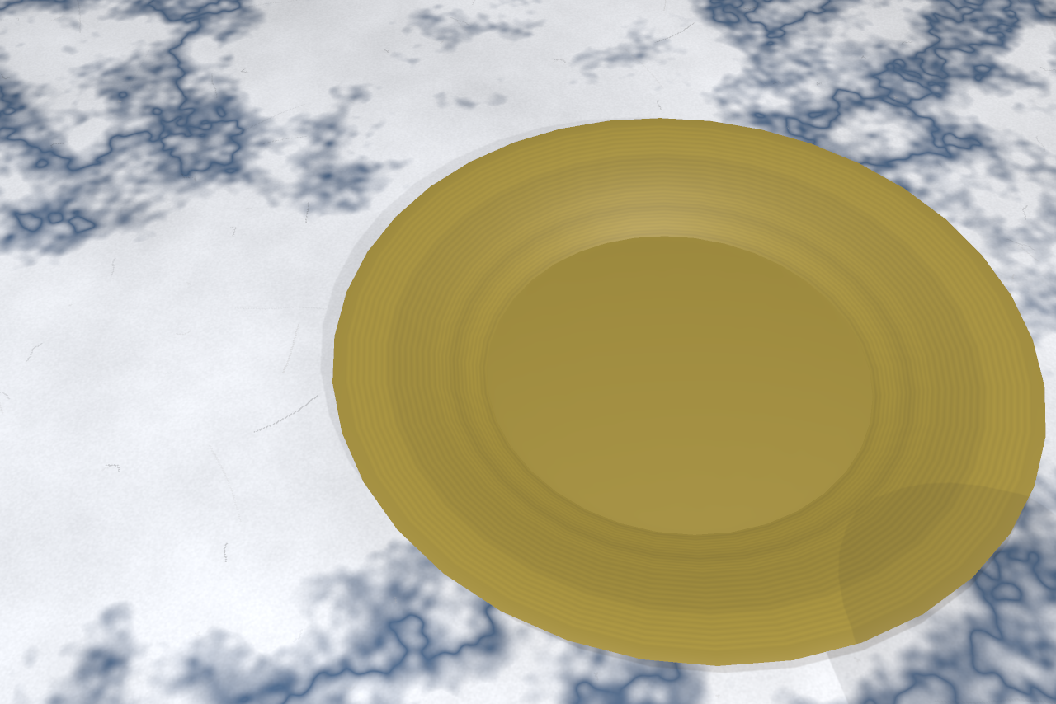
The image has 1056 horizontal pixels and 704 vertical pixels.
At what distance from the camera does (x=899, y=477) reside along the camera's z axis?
0.883ft

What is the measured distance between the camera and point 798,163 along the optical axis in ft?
1.095

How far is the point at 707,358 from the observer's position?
30.0 cm

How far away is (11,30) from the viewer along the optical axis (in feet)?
1.326

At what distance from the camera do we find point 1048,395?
297mm

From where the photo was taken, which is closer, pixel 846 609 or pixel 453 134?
pixel 846 609

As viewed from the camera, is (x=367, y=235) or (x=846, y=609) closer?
(x=846, y=609)

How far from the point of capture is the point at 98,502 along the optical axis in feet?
0.906

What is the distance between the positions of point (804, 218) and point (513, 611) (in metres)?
0.151

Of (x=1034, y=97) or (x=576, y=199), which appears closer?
(x=576, y=199)

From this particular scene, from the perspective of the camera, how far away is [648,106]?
1.231 ft

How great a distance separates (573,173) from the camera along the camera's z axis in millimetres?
334

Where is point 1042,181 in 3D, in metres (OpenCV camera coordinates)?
(0.159, -0.053, 0.351)

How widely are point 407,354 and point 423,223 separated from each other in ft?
0.148

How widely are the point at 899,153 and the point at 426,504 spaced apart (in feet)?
0.652

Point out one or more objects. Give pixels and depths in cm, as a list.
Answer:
- plate (689, 391): 29.3 cm

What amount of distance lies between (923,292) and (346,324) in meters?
0.153

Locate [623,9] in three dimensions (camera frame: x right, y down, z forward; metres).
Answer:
(0.035, -0.124, 0.412)
